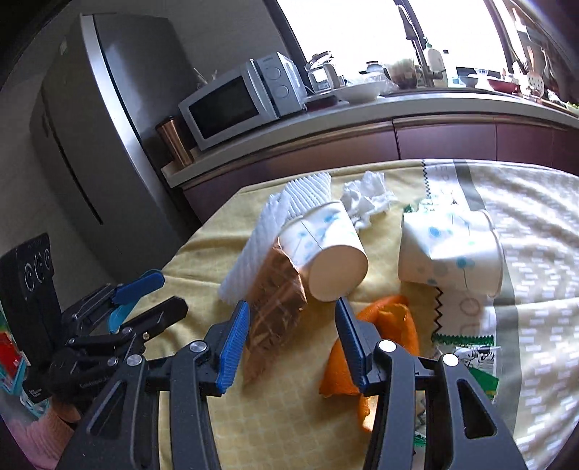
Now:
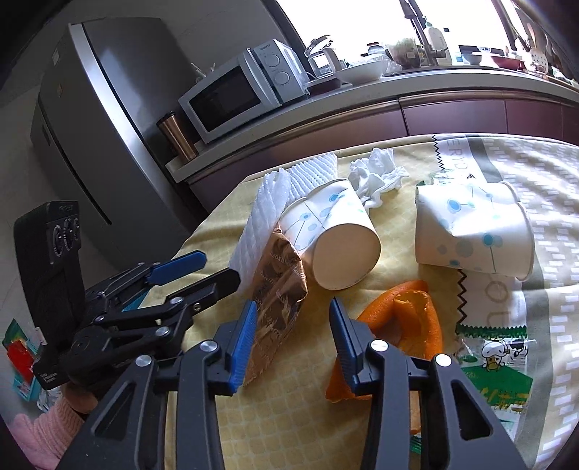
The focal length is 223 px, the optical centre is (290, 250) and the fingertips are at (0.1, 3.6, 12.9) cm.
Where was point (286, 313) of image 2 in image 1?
[286, 319]
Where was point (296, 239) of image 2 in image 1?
[294, 255]
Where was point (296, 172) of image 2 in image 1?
[292, 190]
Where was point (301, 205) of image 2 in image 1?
[298, 223]
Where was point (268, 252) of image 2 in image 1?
[268, 266]
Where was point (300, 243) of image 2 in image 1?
[298, 259]
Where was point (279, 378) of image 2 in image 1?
[276, 378]
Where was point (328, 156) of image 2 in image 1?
[322, 175]
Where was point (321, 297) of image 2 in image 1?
[315, 307]
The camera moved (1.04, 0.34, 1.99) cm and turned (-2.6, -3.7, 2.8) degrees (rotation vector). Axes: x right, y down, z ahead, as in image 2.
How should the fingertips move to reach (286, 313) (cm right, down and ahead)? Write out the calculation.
In image 1: (286, 319)
Lens distortion: small
Corrected for the turn = (286, 319) rotated by (2.6, 3.7, -2.8) degrees = (303, 308)
Disparity in x = 303 - 286 = 17 px
Pixels from centre = 303 - 290 = 13 px
Depth = (focal length * move right - pixels from centre * move ahead) / disparity = (223 * 1.04 - 13 * 1.99) / 17 = (231.92 - 25.87) / 17 = 206.05 / 17 = 12.1 cm
Right of the camera = (x - centre x) * depth / focal length = (286 - 290) * 12.1 / 223 = -0.2 cm
Down from the camera = (y - centre y) * depth / focal length = (313 - 250) * 12.1 / 223 = 3.4 cm
From the fingertips = (right, down, depth) - fingertips = (-0.2, 3.4, 12.1) - (0.1, 3.6, 12.9) = (-0.3, -0.2, -0.8) cm
Between the fingers? yes
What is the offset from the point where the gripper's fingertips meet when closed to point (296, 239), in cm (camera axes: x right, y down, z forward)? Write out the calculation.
In image 1: (294, 255)
Lens distortion: small
Corrected for the turn = (294, 255) rotated by (2.6, 3.7, -2.8) degrees = (308, 244)
Disparity in x = 308 - 296 = 12 px
Pixels from centre = 308 - 290 = 18 px
Depth = (focal length * move right - pixels from centre * move ahead) / disparity = (223 * 1.04 - 18 * 1.99) / 12 = (231.92 - 35.82) / 12 = 196.1 / 12 = 16.3 cm
Right of the camera = (x - centre x) * depth / focal length = (296 - 290) * 16.3 / 223 = 0.4 cm
Down from the camera = (y - centre y) * depth / focal length = (239 - 250) * 16.3 / 223 = -0.8 cm
From the fingertips = (right, down, depth) - fingertips = (0.4, -0.8, 16.3) - (0.1, 3.6, 12.9) = (0.3, -4.4, 3.4) cm
Between the fingers? no
